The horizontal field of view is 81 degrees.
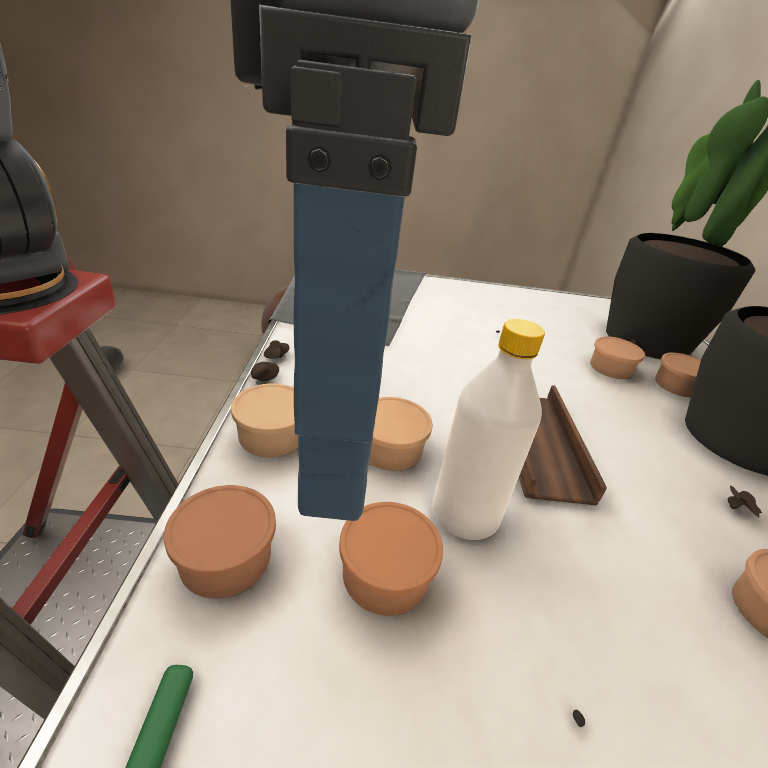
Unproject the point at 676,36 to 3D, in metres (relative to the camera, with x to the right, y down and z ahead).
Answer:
(1.149, -1.365, 1.765)

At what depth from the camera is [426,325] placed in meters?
1.003

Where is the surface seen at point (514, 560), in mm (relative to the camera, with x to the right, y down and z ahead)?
(150, 203, 515)

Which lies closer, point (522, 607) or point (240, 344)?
point (522, 607)

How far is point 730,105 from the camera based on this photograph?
1432mm

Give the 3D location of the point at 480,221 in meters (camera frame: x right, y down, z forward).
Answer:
(0.514, -0.865, 2.391)

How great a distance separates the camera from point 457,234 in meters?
2.433

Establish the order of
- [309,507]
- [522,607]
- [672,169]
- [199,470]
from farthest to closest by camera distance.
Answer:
[672,169] → [199,470] → [522,607] → [309,507]

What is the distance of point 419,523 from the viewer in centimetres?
47.5

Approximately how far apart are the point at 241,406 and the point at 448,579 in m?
0.339

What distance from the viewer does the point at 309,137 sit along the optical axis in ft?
0.307

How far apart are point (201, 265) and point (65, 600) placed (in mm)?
2015

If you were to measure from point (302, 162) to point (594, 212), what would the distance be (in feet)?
8.505

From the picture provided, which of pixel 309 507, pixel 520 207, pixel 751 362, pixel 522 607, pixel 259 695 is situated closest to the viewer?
pixel 309 507

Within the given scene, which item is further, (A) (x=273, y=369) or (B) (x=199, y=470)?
(A) (x=273, y=369)

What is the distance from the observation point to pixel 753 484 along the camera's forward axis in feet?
2.216

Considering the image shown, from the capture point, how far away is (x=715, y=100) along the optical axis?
1503mm

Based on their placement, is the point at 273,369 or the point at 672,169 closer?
the point at 273,369

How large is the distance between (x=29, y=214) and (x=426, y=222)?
2136 mm

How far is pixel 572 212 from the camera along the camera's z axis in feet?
7.706

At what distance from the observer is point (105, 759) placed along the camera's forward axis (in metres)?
0.331

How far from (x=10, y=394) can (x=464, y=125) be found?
228.9 centimetres

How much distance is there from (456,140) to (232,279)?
1.432 m
